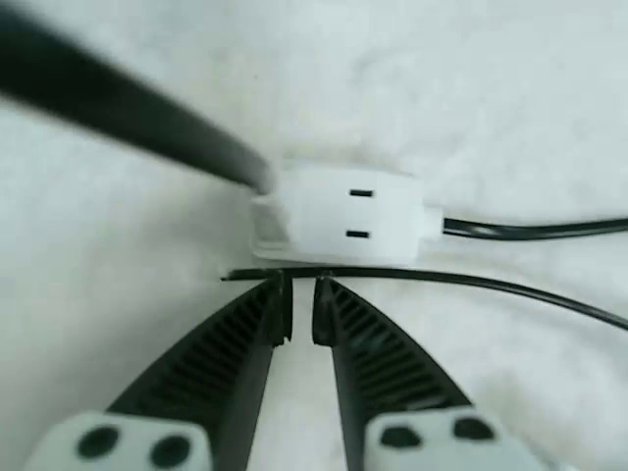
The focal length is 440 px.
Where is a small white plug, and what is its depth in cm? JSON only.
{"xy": [328, 213], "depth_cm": 15.3}
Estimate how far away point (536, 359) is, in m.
0.147
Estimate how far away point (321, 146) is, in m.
0.165
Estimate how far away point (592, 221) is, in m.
0.154
